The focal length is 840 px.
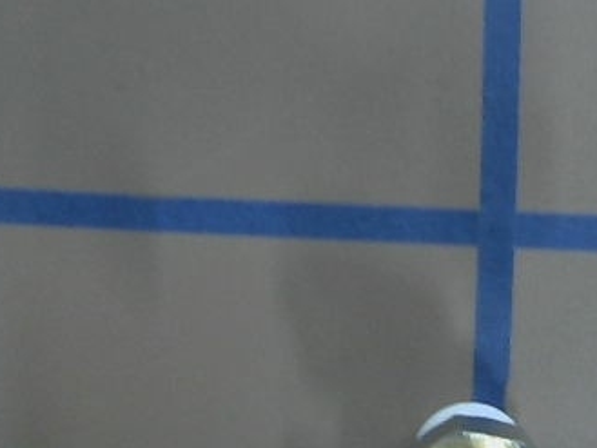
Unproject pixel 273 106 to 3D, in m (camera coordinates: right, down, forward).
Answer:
(-0.007, -0.032, 0.230)

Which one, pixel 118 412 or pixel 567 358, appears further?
pixel 118 412

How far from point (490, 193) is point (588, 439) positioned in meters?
0.073

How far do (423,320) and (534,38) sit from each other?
8.2 cm

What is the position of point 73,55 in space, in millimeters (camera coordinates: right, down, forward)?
(-61, -46, 237)

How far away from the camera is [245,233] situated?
0.236m

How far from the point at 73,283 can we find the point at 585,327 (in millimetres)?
142

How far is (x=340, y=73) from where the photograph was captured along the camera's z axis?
0.225 meters

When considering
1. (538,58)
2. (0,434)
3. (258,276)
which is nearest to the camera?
(538,58)

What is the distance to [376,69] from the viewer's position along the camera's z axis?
0.223 m

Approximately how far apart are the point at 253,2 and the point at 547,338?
0.121m

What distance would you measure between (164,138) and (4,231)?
0.053m

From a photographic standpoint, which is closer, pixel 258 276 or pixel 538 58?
pixel 538 58

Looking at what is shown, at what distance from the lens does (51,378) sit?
9.93 inches

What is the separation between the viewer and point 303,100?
228 mm

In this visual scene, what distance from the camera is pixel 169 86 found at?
234mm

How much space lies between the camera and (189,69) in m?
0.232

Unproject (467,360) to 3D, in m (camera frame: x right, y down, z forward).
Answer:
(0.046, 0.037, 0.230)

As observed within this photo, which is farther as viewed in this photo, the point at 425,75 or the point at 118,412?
the point at 118,412

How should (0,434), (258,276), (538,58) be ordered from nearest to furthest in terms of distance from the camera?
(538,58) → (258,276) → (0,434)

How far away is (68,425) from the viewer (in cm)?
25.3

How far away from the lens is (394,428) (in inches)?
9.33

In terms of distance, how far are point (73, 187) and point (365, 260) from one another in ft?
0.273
